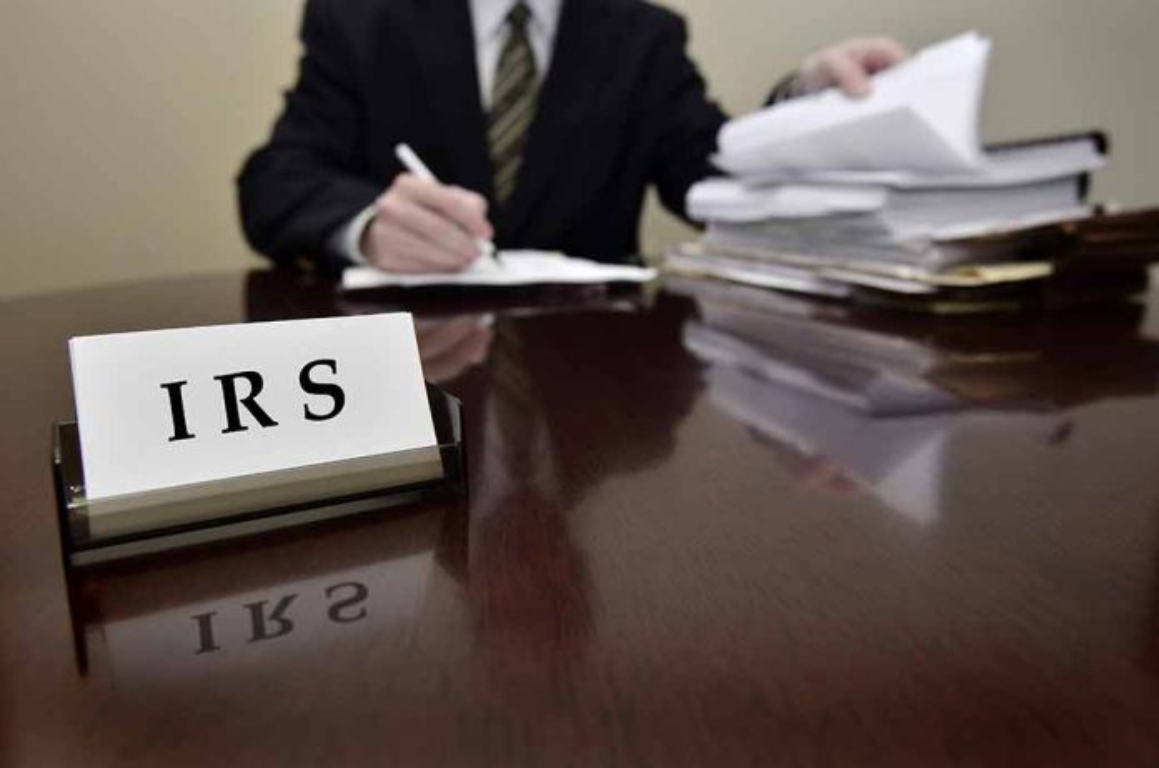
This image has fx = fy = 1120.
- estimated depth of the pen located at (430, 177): 957 millimeters
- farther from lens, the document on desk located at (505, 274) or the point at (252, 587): the document on desk located at (505, 274)
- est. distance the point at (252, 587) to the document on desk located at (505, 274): 550 millimeters
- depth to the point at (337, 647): 399 millimeters
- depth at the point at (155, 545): 436 millimeters
